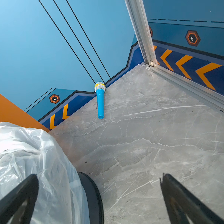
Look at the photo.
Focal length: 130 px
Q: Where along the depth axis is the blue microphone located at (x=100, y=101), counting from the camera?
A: 0.524 meters
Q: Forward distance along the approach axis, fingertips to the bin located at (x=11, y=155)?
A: 0.055 meters
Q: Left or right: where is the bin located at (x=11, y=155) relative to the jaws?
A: left
